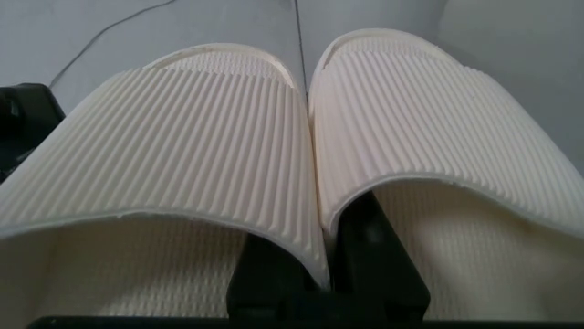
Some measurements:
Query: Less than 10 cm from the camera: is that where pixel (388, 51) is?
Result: Nope
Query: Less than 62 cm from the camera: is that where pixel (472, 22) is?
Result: Yep
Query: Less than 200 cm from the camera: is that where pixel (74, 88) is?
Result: Yep
